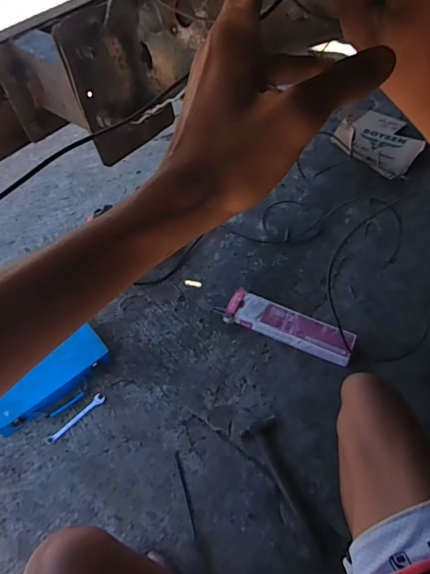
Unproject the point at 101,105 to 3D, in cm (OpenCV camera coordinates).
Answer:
(-13.0, -20.8, 48.0)

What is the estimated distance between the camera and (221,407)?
3.168ft

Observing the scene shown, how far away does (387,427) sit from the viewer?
0.66m

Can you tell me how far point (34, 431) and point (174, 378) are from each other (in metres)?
0.33

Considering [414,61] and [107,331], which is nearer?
[414,61]

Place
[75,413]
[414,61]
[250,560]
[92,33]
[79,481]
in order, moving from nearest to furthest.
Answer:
[414,61]
[92,33]
[250,560]
[79,481]
[75,413]

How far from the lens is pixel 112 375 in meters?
1.02

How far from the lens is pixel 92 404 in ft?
3.22

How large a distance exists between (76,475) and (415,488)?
2.161ft

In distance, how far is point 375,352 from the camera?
3.368 feet

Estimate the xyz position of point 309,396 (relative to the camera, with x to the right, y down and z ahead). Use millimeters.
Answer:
(215, 250, 956)

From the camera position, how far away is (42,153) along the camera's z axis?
169.5 cm

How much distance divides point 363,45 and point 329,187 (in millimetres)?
1134

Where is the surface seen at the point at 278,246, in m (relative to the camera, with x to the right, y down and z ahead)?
(0.188, -0.120, 1.242)

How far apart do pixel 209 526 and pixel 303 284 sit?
2.069 ft

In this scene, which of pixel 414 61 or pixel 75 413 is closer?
pixel 414 61

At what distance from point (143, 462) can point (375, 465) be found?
489mm

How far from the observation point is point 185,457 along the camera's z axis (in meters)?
0.89

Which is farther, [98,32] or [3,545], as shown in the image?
[3,545]

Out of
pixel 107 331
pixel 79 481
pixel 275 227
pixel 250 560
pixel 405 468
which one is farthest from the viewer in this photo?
pixel 275 227

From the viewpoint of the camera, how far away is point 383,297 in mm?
1089

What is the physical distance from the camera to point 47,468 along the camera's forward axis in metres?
0.89

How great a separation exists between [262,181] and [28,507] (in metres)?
0.91
